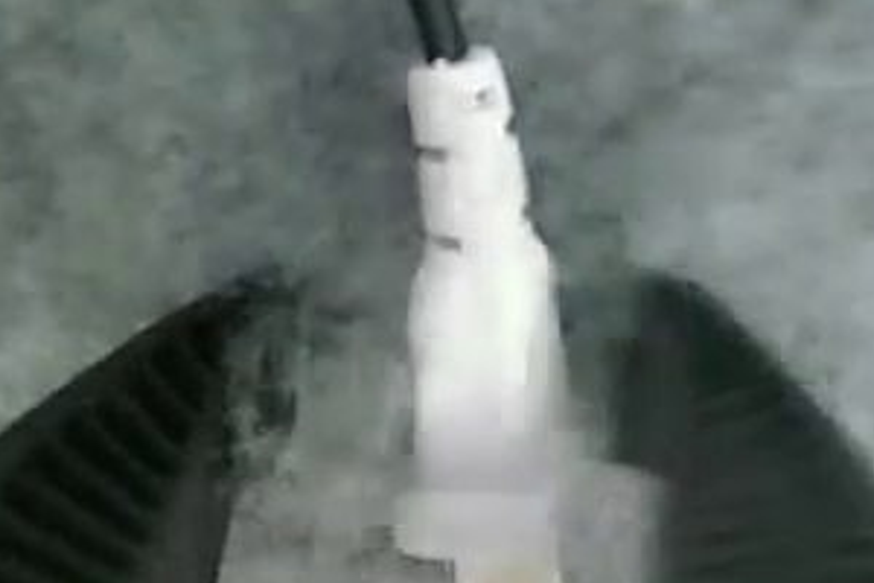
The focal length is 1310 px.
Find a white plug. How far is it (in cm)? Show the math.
Position in the image: (482, 325)
Endpoints: (415, 374), (560, 374)
Apparent size = 560 - 415 = 145 px
Real size ≈ 1.3 cm
Distance = focal length · real size / apparent size = 1310 · 1.3 / 145 = 11.7 cm
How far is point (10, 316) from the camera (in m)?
0.116
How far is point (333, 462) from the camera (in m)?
0.123
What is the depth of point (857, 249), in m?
0.119
